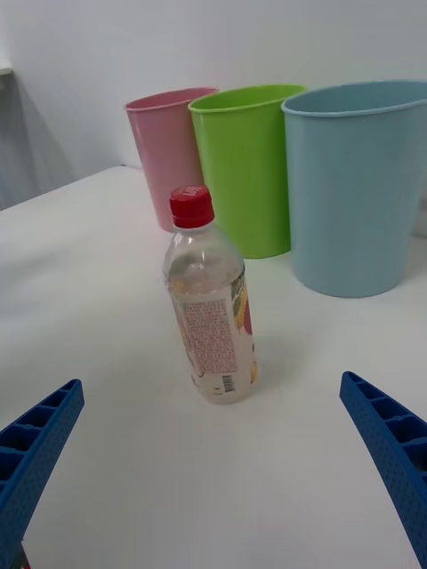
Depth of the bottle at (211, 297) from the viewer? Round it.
27cm.
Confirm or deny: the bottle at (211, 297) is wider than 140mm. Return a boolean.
False
